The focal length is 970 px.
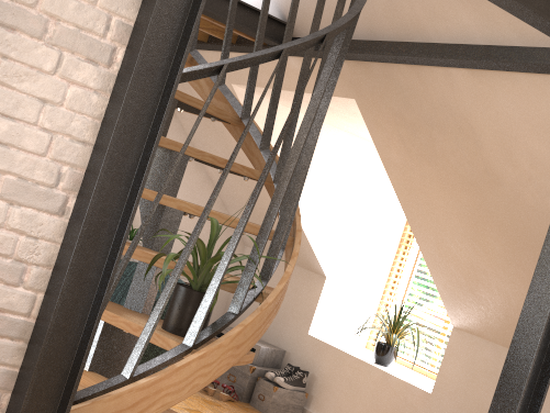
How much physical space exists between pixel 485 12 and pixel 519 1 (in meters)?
1.01

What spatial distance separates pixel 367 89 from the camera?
5.48 meters

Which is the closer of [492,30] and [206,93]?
[492,30]

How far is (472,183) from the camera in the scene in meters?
5.20

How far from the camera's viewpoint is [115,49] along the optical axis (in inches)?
106

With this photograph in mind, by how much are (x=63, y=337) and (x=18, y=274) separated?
8.5 inches

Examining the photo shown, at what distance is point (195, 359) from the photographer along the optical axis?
10.4ft

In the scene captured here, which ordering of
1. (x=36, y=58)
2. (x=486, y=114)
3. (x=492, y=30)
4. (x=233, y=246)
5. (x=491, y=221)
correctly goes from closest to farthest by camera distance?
(x=36, y=58), (x=233, y=246), (x=492, y=30), (x=486, y=114), (x=491, y=221)

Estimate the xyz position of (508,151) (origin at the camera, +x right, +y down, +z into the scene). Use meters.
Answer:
(1.15, -0.27, 4.77)

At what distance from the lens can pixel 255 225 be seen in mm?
3988

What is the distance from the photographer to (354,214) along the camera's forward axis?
25.0ft

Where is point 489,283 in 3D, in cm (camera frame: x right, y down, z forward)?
(126, 46, 568)

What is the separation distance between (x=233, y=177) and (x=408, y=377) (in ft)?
7.17

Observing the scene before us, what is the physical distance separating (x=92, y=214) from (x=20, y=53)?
0.47 meters

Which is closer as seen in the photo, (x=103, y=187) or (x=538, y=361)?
(x=103, y=187)

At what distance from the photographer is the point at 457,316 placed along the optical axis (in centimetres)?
625

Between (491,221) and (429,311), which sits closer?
(491,221)

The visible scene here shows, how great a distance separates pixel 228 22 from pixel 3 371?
2573mm

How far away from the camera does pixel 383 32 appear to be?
5.02 metres

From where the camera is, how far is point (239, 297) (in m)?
3.44

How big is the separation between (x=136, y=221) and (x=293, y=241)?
4220 millimetres

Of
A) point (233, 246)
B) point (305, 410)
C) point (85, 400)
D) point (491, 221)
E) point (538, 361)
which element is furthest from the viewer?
point (305, 410)

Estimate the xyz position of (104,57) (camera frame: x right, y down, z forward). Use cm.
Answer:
(-46, -40, 267)
